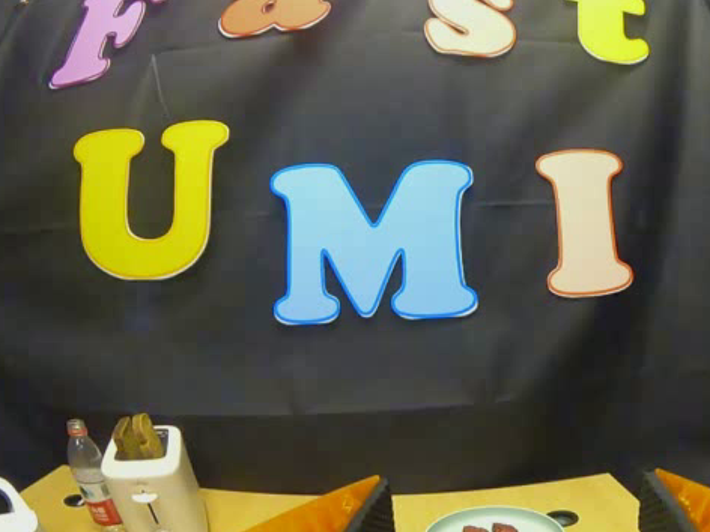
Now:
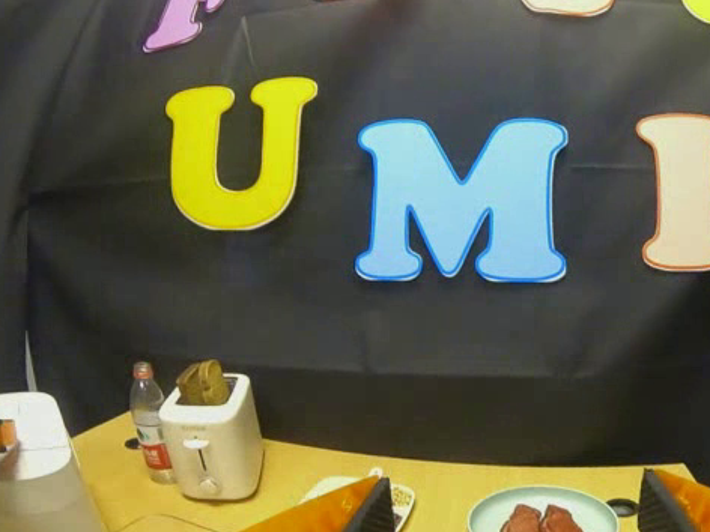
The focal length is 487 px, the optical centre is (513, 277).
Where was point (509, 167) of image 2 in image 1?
[418, 208]
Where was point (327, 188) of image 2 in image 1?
[241, 234]
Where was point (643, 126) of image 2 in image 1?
[542, 163]
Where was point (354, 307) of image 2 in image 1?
[276, 352]
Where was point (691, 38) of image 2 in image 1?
[586, 75]
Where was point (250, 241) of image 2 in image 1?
[166, 290]
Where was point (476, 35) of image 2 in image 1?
[384, 76]
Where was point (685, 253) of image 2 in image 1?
[586, 280]
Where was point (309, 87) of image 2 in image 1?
[220, 131]
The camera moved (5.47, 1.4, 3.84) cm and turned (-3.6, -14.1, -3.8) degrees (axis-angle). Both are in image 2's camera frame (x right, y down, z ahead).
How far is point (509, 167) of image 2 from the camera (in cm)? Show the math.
Match in image 1: (418, 208)
Lens distortion: too large to triangulate
Estimated depth ≈ 78.6 cm
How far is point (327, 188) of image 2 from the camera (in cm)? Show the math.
Match in image 1: (241, 234)
Lens distortion: too large to triangulate
Estimated depth ≈ 79.1 cm
